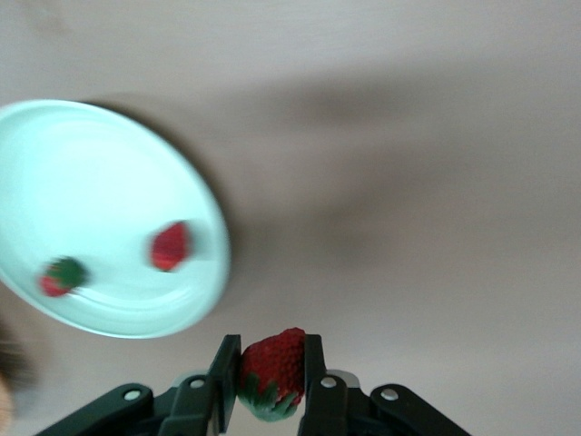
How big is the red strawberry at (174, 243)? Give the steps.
Physical size ≈ 3.5 cm
Edges: (152, 263), (188, 231)
Size in pixels = √((188 − 152)² + (263 − 231)²) = 48 px
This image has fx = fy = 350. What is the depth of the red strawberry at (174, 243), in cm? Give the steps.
Distance from the camera = focal length × physical size ÷ size in pixels = 350 × 3.5 ÷ 48 = 25.5 cm
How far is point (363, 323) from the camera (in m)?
0.307
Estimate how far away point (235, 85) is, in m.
0.228
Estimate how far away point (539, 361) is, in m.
0.309
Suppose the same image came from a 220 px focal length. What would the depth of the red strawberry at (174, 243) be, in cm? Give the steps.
Distance from the camera = focal length × physical size ÷ size in pixels = 220 × 3.5 ÷ 48 = 16.0 cm
